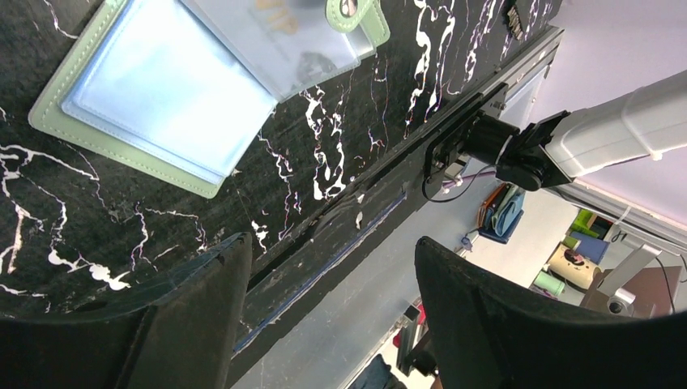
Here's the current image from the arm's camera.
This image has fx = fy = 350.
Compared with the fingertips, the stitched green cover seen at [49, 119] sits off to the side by 12cm to the left.
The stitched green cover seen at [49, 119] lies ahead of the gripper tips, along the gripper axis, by 3cm.
